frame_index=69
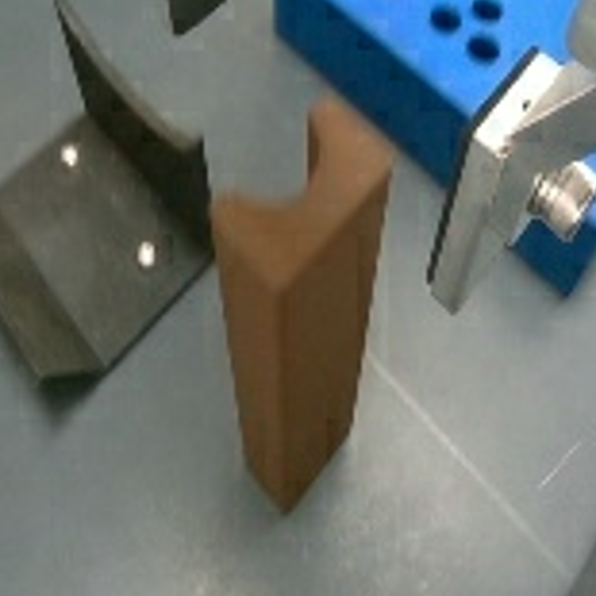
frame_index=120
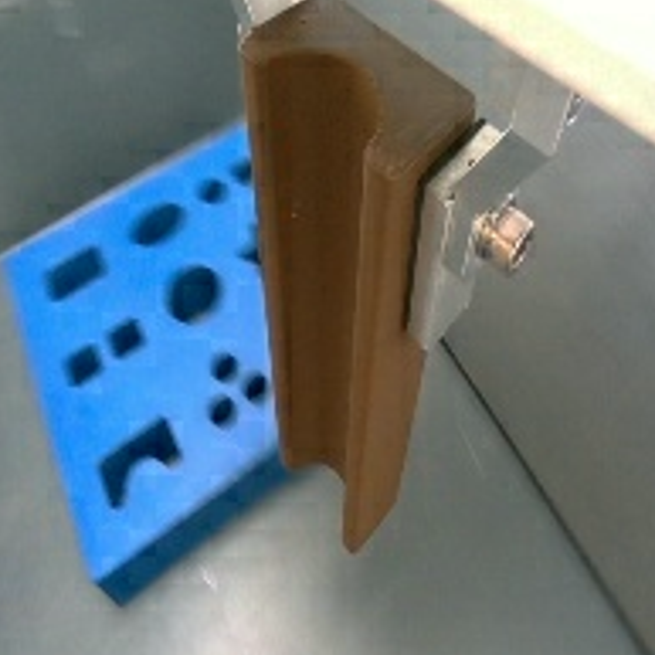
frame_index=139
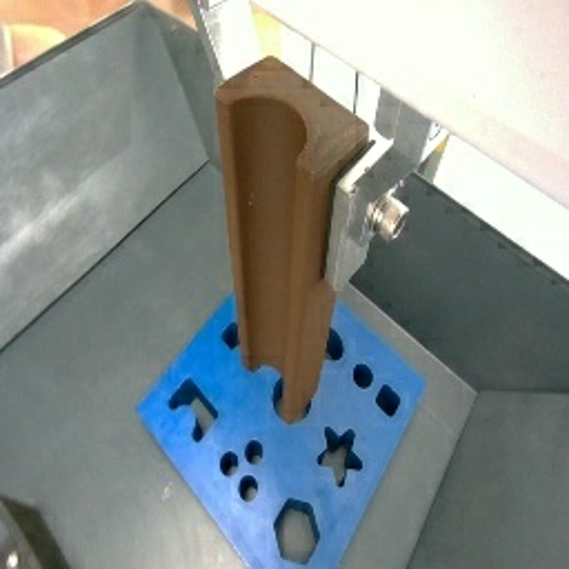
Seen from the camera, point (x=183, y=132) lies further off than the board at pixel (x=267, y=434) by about 0.217 m.
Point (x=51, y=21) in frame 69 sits 0.413 m from the camera.
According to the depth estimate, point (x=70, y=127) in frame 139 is 0.491 m from the camera.
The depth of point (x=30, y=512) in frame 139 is 0.353 m.
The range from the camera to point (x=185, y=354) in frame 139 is 0.398 m.
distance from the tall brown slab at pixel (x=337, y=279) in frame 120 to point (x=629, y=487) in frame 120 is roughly 0.288 m
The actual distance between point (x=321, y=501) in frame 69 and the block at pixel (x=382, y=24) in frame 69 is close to 0.200 m.
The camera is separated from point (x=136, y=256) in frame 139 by 0.520 m.
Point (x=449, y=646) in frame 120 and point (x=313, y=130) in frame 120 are 0.304 m apart.
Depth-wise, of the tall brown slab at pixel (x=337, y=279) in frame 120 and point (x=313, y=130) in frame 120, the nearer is point (x=313, y=130) in frame 120.
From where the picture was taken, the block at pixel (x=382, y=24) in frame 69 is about 0.339 m away.
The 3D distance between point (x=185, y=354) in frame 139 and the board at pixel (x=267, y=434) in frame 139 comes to 0.117 m.
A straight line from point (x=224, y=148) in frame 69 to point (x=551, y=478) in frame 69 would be 0.226 m long.
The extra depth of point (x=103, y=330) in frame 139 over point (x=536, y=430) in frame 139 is 0.108 m.
